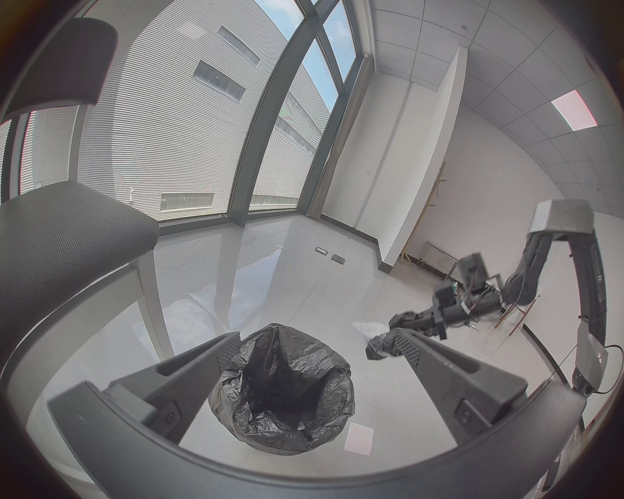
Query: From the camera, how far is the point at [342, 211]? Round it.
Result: I'd say 285 cm.
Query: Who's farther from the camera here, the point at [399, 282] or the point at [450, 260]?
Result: The point at [450, 260] is deeper.
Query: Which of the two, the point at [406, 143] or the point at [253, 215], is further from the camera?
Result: the point at [406, 143]
